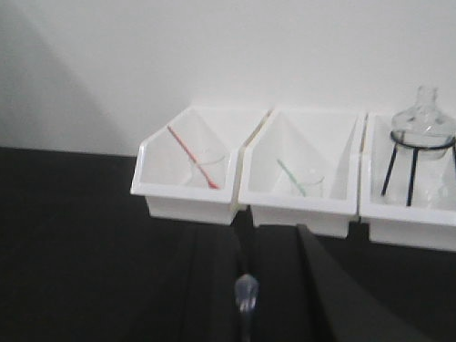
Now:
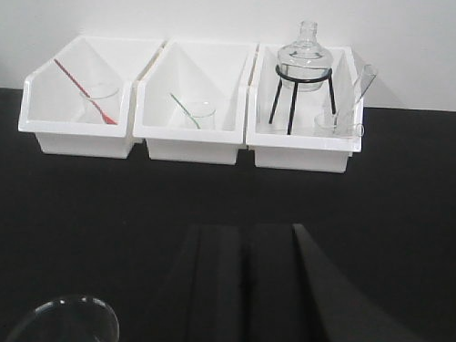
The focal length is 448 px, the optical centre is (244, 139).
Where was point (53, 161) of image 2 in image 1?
[160, 226]
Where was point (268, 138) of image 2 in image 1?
[384, 209]
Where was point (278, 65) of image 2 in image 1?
[393, 131]
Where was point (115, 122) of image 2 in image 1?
[220, 188]
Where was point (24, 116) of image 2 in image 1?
[136, 179]
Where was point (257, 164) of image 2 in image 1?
[371, 239]
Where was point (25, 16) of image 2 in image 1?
[144, 89]
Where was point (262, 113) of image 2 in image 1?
[374, 183]
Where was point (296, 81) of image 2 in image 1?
[415, 148]
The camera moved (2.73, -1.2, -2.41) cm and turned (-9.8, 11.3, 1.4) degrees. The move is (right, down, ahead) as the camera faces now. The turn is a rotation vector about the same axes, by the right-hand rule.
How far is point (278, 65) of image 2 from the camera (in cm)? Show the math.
In image 1: (393, 131)
Lens distortion: small
With the camera's turn undone = (393, 131) rotated by (9.8, -11.3, -1.4) degrees = (300, 53)
Shift in x = 300 - 278 = 22 px
Pixels from centre = 300 - 244 = 56 px
Depth = (focal length * move right - pixels from centre * move ahead) / shift = (448 * 2.73 - 56 * (-2.41)) / 22 = (1223.04 - (-134.96)) / 22 = 1358 / 22 = 61.7 cm
